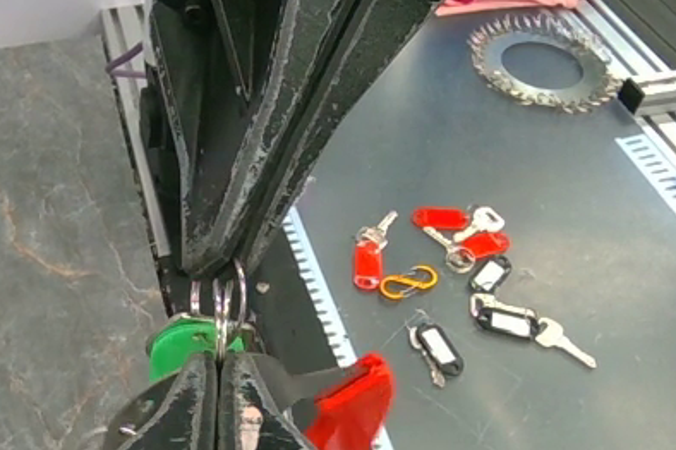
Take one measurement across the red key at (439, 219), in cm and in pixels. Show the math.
Physical size ≈ 5.0 cm
Edge pixels: (412, 219), (469, 219)
Size in the image = 469 - 412 = 57 px
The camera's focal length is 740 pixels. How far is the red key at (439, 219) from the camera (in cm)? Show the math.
Distance from the camera = focal length × physical size / size in the image = 740 × 5.0 / 57 = 64.9 cm
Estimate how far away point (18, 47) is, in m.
0.812
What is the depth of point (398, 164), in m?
0.700
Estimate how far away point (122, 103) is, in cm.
75.1
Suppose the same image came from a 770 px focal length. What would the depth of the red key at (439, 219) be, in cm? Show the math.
Distance from the camera = focal length × physical size / size in the image = 770 × 5.0 / 57 = 67.5 cm
